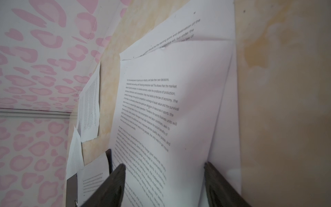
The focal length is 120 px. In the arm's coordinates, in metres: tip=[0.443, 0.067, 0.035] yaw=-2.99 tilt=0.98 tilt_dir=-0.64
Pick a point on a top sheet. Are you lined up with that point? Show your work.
Top sheet: pixel (171, 110)
Where the gripper would land if it went straight down: (183, 162)
Error right in the picture ≈ -0.014 m
Error up in the picture ≈ 0.048 m
Picture right, in the arm's axes = (cos(yaw), sin(yaw)) = (cos(-2.99), sin(-2.99)) = (-0.989, -0.151)
Picture up, in the arm's axes = (-sin(yaw), cos(yaw)) = (0.151, -0.989)
Move = error right · picture right + error up · picture up = -0.014 · (-0.989, -0.151) + 0.048 · (0.151, -0.989) = (0.021, -0.045) m
Goal = tip + move = (0.443, 0.067) + (0.021, -0.045) = (0.464, 0.022) m
Distance to move = √(0.021² + (-0.045)²) = 0.050 m
Lined up (within 0.02 m)? 0.050 ≥ 0.02, so no
